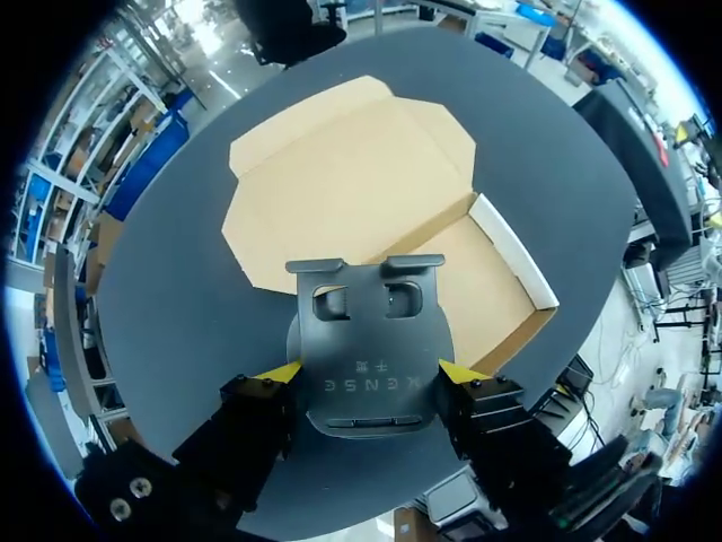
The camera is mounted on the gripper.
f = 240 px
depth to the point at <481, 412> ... 6 cm
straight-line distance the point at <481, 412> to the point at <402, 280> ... 6 cm
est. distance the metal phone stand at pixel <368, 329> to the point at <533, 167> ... 34 cm
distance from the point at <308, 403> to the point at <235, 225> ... 17 cm
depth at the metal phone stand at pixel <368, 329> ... 10 cm
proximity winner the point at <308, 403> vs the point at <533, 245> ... the point at <308, 403>
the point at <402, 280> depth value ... 10 cm
